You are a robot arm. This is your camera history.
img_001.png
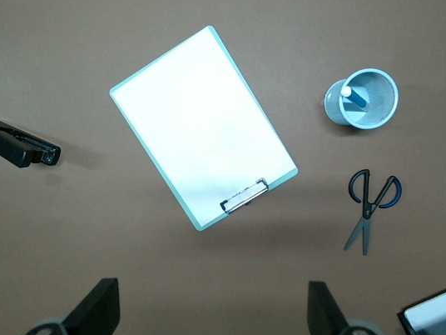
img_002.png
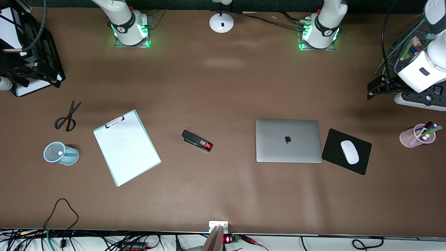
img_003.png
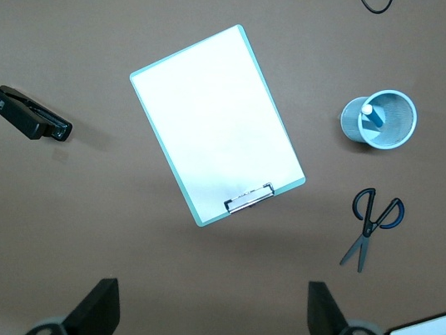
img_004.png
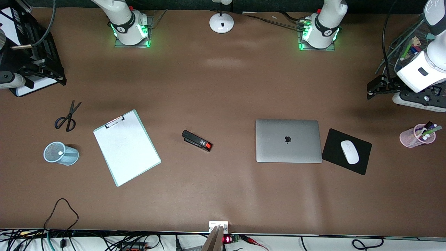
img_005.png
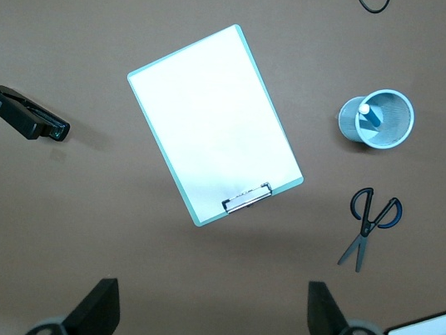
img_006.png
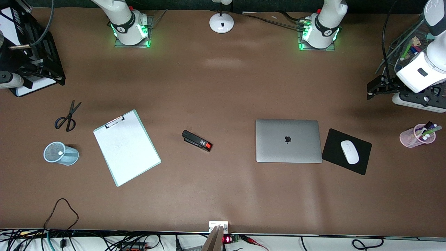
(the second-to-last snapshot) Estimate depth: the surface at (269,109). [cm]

58.2 centimetres

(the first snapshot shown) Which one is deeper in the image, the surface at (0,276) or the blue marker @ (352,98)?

The surface at (0,276)

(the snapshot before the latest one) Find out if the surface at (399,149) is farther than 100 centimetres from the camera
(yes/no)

No

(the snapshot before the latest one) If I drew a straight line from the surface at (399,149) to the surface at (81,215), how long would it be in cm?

61.2 centimetres

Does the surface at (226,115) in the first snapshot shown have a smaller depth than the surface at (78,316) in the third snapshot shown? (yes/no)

No

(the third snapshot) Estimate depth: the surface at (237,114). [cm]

58.7 centimetres

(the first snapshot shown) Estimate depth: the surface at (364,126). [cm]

48.1 centimetres

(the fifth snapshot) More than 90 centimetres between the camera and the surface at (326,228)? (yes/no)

No

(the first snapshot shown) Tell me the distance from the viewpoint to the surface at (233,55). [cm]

57.6 centimetres

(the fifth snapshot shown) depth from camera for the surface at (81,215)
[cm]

62.9 centimetres

